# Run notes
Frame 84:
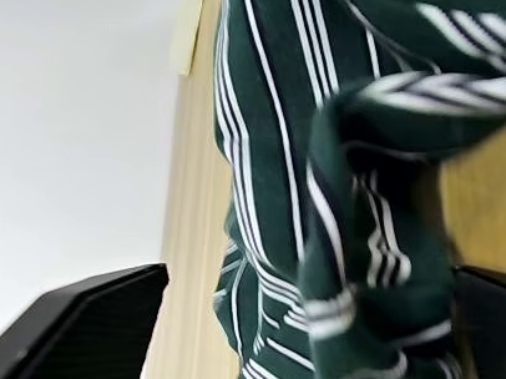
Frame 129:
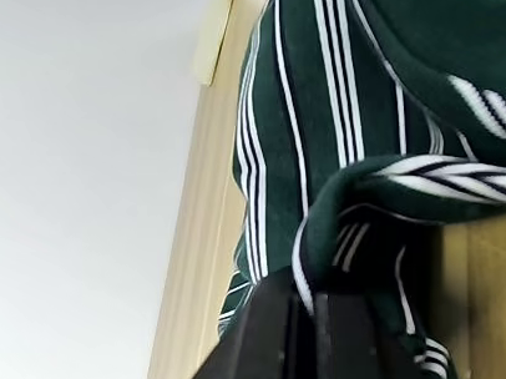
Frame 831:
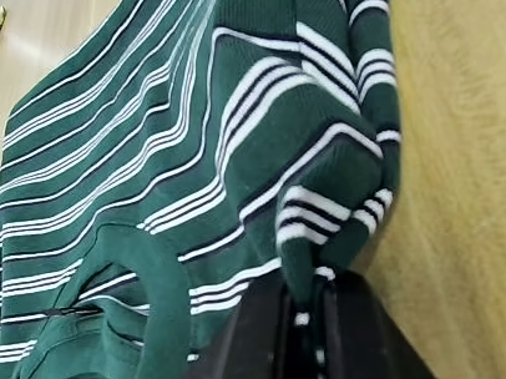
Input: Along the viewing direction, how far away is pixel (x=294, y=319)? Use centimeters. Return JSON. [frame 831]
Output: {"answer_cm": 7.4}
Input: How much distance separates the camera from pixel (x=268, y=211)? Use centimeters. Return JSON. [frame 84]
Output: {"answer_cm": 13.4}
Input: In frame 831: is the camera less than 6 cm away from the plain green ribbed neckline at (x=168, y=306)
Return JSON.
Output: {"answer": false}
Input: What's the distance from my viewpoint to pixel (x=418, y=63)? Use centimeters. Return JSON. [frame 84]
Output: {"answer_cm": 10.1}
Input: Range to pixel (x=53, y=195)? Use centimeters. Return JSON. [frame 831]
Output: {"answer_cm": 27.2}
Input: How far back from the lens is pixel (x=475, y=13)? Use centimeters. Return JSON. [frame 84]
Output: {"answer_cm": 9.2}
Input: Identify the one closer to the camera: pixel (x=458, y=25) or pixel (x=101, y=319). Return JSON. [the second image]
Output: {"answer": "pixel (x=458, y=25)"}
